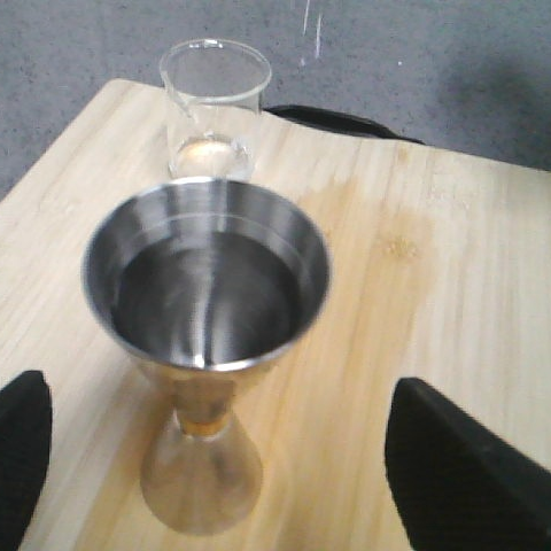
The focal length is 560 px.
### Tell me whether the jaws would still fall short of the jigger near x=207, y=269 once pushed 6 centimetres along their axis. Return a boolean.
false

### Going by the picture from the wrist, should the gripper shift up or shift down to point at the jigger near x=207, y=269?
up

